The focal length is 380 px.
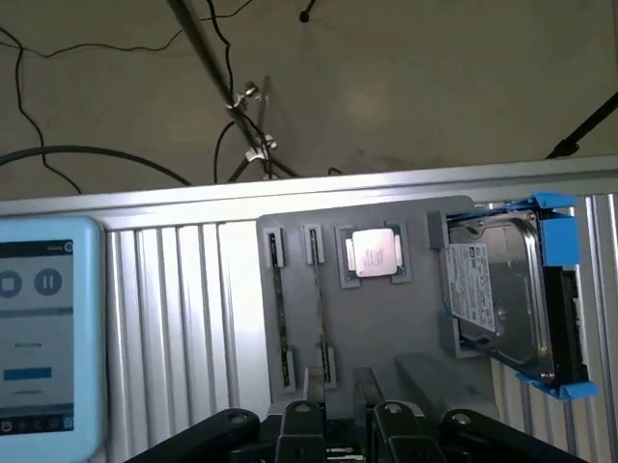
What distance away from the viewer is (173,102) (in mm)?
1222

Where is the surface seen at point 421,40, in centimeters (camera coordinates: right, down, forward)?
(37.8, -65.5, 125.7)

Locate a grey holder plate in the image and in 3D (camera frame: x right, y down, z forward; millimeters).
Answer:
(386,327), at (73, 86, 355)

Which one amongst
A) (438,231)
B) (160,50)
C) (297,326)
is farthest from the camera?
(160,50)

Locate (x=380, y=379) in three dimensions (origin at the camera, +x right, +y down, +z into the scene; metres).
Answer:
(0.068, 0.134, 0.353)

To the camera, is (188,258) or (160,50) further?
(160,50)

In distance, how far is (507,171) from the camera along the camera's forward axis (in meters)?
0.370

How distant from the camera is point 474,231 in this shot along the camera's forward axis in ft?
0.917

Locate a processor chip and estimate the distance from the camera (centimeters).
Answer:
[374,256], 34.4 centimeters

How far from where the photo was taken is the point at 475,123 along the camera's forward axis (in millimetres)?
1237

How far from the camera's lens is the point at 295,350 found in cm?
35.3

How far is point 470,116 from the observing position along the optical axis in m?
1.239

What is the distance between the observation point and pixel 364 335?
35.5 centimetres

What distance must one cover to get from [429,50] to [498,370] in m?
1.184

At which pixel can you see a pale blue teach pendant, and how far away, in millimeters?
(39, 339), 328 millimeters

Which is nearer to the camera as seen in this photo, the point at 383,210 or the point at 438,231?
the point at 438,231

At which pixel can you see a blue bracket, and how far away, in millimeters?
[559,241], 206 millimeters

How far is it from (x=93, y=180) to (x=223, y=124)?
1.481 ft

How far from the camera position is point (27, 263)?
1.085 feet

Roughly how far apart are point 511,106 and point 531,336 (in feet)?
4.120

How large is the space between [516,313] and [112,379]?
0.348m
